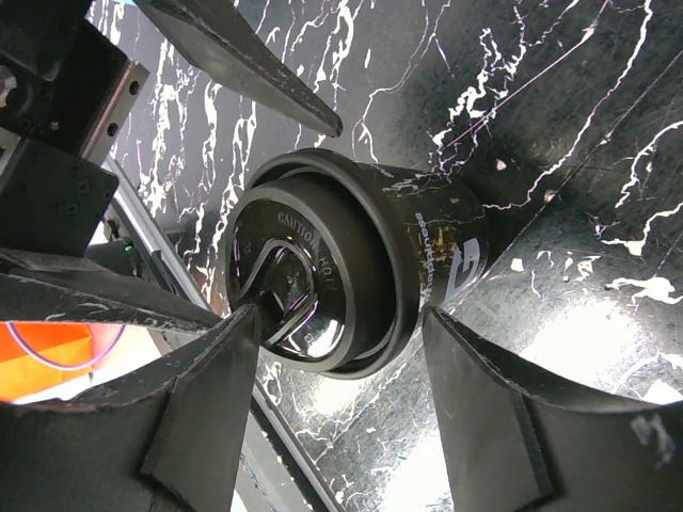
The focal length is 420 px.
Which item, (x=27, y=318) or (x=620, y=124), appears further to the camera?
(x=620, y=124)

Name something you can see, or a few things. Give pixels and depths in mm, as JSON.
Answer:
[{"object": "white logo", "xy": [457, 264], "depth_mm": 169}]

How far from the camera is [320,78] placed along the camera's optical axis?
269 millimetres

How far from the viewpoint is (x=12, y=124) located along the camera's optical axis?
0.141 m

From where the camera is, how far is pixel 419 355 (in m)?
0.255

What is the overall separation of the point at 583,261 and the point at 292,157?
5.24 inches

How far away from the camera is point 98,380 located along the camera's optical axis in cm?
80.7

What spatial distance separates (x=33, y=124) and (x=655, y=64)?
229mm

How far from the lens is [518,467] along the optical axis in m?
0.068

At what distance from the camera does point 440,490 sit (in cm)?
26.4

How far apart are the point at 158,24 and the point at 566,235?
0.598ft

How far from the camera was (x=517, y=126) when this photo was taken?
19.1 cm

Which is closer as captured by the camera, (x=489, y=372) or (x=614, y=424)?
(x=614, y=424)

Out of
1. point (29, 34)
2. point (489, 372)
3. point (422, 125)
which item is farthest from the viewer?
point (422, 125)

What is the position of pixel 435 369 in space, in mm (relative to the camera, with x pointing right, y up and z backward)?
(28, -34, -128)

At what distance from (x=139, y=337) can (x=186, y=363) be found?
57.8 centimetres

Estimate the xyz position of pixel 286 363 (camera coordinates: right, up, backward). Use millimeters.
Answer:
(-23, -39, -161)

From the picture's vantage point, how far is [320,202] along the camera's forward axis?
0.136m
